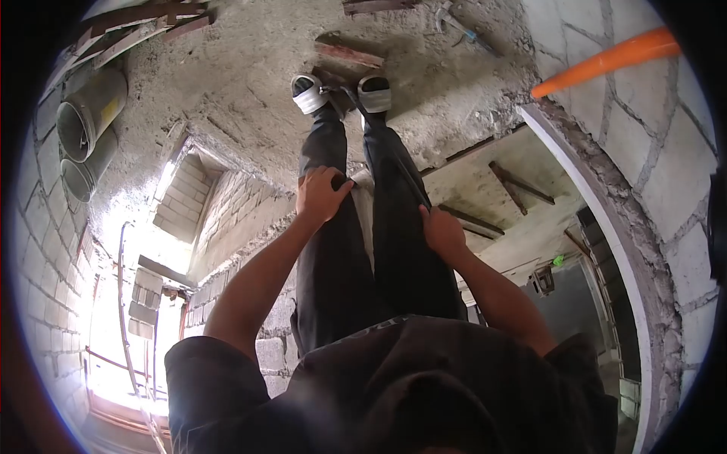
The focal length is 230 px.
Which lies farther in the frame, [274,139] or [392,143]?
[274,139]

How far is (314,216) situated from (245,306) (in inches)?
8.38

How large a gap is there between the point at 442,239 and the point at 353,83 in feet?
2.101

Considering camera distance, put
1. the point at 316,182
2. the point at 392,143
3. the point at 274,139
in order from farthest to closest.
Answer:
the point at 274,139, the point at 392,143, the point at 316,182

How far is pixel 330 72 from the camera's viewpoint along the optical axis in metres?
0.691

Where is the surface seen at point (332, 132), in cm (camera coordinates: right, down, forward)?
(-12.0, -29.3, 67.3)

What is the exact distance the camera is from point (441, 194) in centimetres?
129.7

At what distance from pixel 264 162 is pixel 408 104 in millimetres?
684

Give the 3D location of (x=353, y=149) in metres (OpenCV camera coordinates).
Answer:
(-0.077, -0.342, 0.976)

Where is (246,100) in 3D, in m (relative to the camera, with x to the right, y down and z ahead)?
(-0.484, -0.494, 0.707)

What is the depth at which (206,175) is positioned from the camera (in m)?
3.609

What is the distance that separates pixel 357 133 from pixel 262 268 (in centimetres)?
76.7

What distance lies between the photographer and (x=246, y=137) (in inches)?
33.20

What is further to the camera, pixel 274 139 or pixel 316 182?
pixel 274 139

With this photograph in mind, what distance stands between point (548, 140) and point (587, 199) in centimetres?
29.0

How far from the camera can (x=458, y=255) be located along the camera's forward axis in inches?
17.21

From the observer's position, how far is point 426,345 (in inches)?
5.87

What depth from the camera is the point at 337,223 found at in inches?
19.06

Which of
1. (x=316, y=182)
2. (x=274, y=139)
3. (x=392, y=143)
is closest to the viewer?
(x=316, y=182)

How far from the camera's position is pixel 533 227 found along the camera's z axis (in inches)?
74.67

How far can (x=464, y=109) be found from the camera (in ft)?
2.805

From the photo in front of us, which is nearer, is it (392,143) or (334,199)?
(334,199)

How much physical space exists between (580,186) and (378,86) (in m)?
0.823
